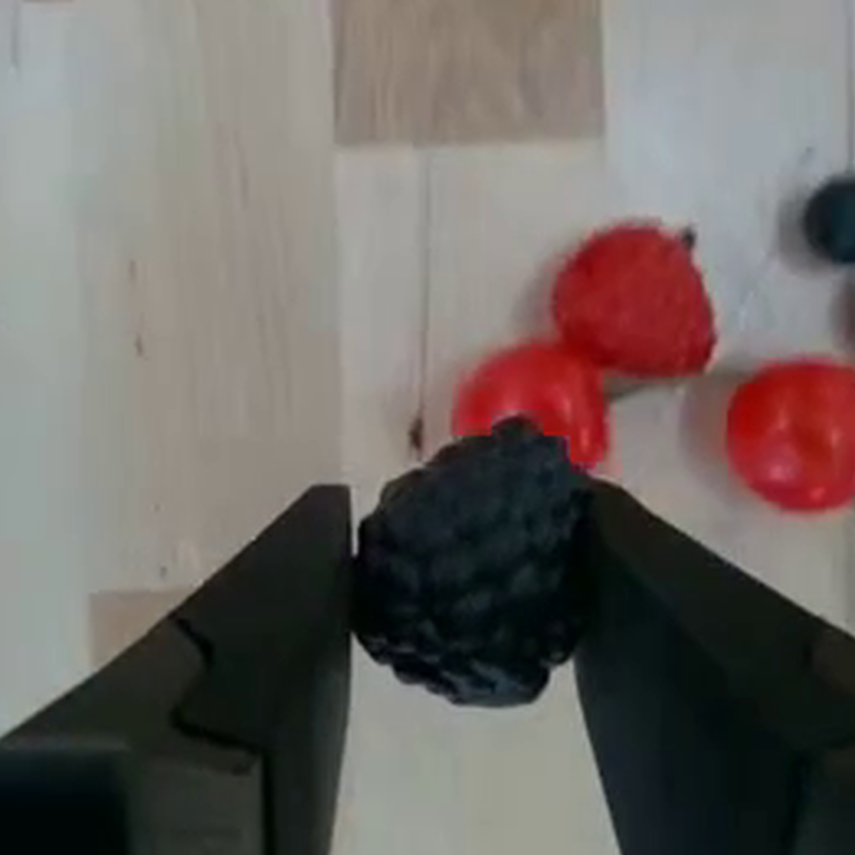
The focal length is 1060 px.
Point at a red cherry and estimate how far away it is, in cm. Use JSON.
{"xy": [810, 437], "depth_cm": 16.2}
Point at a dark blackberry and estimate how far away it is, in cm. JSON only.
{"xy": [473, 561], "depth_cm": 9.1}
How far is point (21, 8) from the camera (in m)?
0.177
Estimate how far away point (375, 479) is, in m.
0.179
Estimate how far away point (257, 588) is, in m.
0.079
